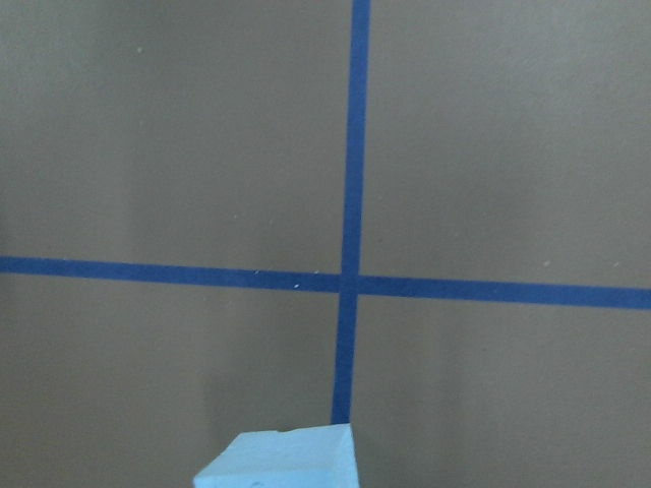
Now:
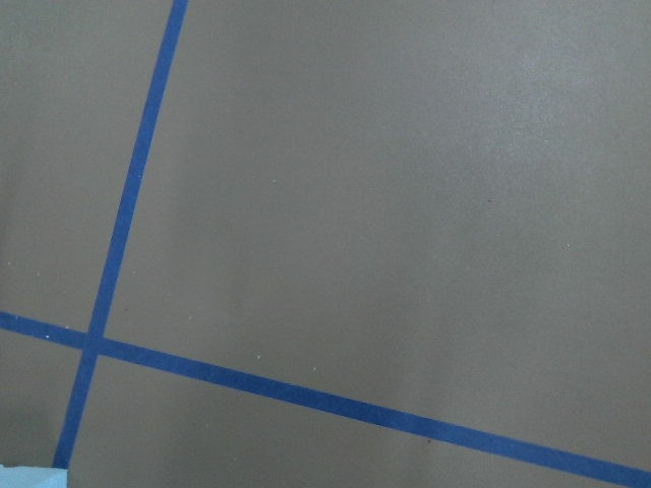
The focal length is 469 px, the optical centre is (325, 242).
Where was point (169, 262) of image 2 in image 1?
[416, 182]
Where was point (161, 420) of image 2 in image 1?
[445, 351]
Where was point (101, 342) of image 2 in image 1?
[358, 280]
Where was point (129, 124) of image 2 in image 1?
[337, 44]
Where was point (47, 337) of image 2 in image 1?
[297, 286]
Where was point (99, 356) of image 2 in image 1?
[359, 295]
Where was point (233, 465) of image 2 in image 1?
[539, 384]
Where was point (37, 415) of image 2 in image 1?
[304, 369]
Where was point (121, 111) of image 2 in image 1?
[325, 32]
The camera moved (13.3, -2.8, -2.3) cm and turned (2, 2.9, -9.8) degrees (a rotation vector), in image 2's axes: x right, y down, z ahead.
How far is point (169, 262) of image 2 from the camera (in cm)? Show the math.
In image 1: (416, 182)
Lens distortion: small
Corrected for the turn = (416, 182) rotated by (-2, -2.9, 9.8) degrees = (399, 213)
Shift in x = 399 - 169 = 230 px
Pixels from centre = 399 - 325 = 74 px
Depth = (focal length × move right - pixels from centre × move ahead) / shift = (469 × 13.3 - 74 × (-2.3)) / 230 = (6237.7 - (-170.2)) / 230 = 6407.9 / 230 = 27.9 cm
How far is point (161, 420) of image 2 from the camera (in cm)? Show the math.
In image 1: (445, 351)
Lens distortion: small
Corrected for the turn = (445, 351) rotated by (-2, -2.9, 9.8) degrees = (400, 384)
Shift in x = 400 - 161 = 239 px
Pixels from centre = 400 - 325 = 75 px
Depth = (focal length × move right - pixels from centre × move ahead) / shift = (469 × 13.3 - 75 × (-2.3)) / 239 = (6237.7 - (-172.5)) / 239 = 6410.2 / 239 = 26.8 cm
